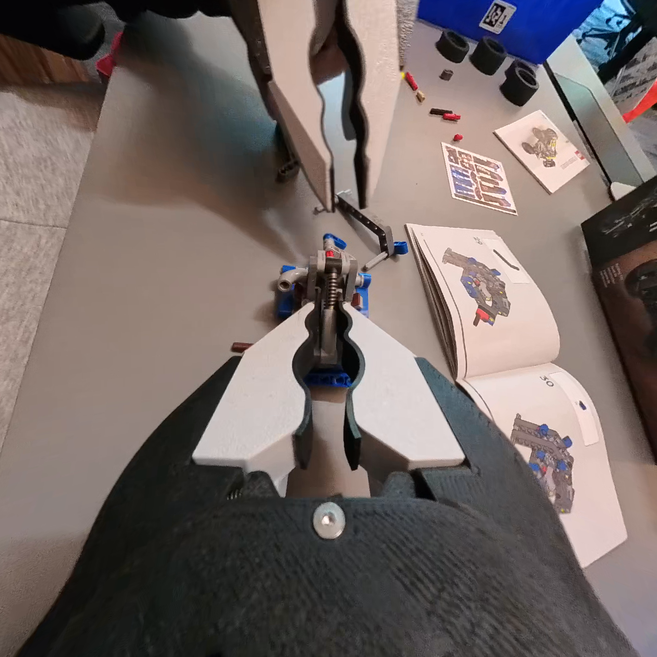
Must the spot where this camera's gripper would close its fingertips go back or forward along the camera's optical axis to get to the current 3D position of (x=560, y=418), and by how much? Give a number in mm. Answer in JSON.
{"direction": "forward", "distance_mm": 44}

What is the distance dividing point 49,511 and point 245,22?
226mm

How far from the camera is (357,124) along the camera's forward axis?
150 mm

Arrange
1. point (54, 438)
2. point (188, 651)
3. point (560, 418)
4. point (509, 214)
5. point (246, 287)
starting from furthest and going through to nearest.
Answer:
point (509, 214)
point (560, 418)
point (246, 287)
point (54, 438)
point (188, 651)

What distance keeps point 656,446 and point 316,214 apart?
0.341 m

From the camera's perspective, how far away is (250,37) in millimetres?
123

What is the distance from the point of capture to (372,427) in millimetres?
71

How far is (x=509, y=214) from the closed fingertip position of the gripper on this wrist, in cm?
26.1

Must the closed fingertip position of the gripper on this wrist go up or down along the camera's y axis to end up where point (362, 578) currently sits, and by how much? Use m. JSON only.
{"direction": "down", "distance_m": 0.053}

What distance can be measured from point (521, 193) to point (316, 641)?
40.6 cm

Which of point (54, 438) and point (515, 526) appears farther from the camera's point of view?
point (54, 438)

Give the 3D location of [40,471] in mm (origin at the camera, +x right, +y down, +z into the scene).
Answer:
(-124, 61, 119)

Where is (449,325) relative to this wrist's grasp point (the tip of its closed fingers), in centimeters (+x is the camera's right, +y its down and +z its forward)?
(9.2, 1.2, 5.7)

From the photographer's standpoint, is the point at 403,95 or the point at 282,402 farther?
the point at 403,95

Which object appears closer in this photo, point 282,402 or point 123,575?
point 123,575

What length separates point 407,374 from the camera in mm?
88

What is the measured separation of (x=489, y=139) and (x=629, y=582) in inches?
16.88

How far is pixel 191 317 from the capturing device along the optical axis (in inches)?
6.29

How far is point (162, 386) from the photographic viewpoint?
14.3cm

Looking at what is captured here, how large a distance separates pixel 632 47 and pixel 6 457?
285.9 cm

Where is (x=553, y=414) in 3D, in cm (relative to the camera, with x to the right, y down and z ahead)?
(16.0, 6.1, 19.6)

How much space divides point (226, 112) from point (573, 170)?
0.431 metres

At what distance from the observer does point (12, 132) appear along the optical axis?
216 millimetres

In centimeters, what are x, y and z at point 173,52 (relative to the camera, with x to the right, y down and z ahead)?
(-12.7, -22.6, 22.6)

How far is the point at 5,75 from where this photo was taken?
582 mm

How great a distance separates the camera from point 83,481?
0.122 metres

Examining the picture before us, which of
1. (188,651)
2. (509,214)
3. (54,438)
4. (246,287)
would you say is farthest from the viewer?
(509,214)
